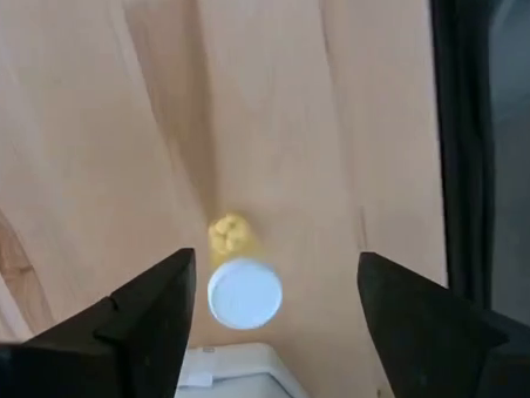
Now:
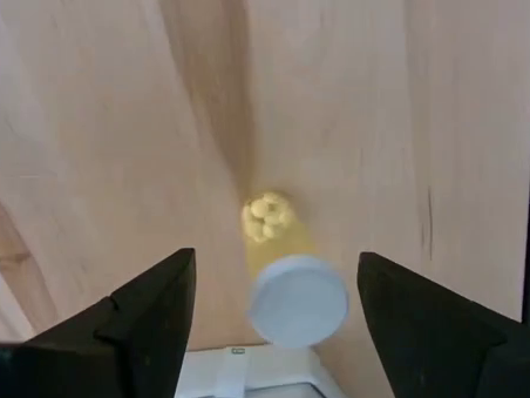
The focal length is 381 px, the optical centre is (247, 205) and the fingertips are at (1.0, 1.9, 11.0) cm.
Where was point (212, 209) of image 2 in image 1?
[184, 227]
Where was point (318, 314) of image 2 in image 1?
[259, 304]
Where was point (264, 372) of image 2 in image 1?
[230, 364]
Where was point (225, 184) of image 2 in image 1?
[194, 207]
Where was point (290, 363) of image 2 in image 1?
[251, 356]
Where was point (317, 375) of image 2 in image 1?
[275, 366]
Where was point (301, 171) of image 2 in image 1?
[257, 196]
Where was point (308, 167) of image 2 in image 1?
[262, 192]
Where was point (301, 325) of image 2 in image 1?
[246, 313]
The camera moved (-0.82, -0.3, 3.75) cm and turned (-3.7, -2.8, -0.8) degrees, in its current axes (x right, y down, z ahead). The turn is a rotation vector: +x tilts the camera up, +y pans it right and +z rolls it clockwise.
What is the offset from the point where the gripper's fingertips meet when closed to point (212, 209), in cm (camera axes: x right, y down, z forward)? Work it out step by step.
Match in image 1: (184, 227)
Lens distortion: small
Without the rotation = (184, 227) rotated by (3.7, 2.8, 0.8) degrees = (203, 202)
Disparity in x = 203 - 212 = -9 px, too small to triangulate
Depth by eye: about 15.9 cm
Right of the camera = (x - centre x) * depth / focal length = (212 - 247) * 15.9 / 381 = -1.5 cm
Down from the camera = (y - centre y) * depth / focal length = (209 - 205) * 15.9 / 381 = 0.2 cm
Offset = (right, down, depth) - fingertips = (-1.5, 0.2, 15.9) - (1.0, 1.9, 11.0) = (-2.5, -1.7, 4.9) cm
Between the fingers? no
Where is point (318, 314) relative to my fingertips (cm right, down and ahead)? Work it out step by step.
Match in image 1: (259, 304)
Lens distortion: small
Without the rotation = (259, 304) rotated by (3.7, 2.8, 0.8) degrees = (276, 279)
Disparity in x = 276 - 318 = -42 px
Pixels from centre = 276 - 247 = 29 px
Depth = (focal length * move right - pixels from centre * move ahead) / disparity = (381 * (-0.82) - 29 * 3.75) / (-42) = (-312.42 - 108.75) / (-42) = -421.17 / (-42) = 10.0 cm
Right of the camera = (x - centre x) * depth / focal length = (318 - 247) * 10.0 / 381 = 1.9 cm
Down from the camera = (y - centre y) * depth / focal length = (314 - 205) * 10.0 / 381 = 2.9 cm
Offset = (right, down, depth) - fingertips = (1.9, 2.9, 10.0) - (1.0, 1.9, 11.0) = (0.9, 1.0, -1.0) cm
Between the fingers? yes
